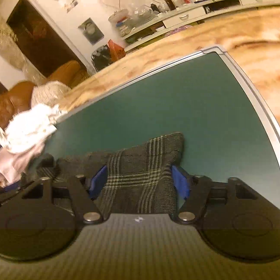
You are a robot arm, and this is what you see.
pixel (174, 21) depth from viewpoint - 128.6 centimetres
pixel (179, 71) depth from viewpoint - 27.7 centimetres
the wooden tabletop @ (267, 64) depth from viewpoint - 18.1 centimetres
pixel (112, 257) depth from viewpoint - 4.0 centimetres
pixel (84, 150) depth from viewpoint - 28.8 centimetres
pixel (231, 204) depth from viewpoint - 6.0 centimetres
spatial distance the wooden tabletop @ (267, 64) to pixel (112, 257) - 30.8 centimetres
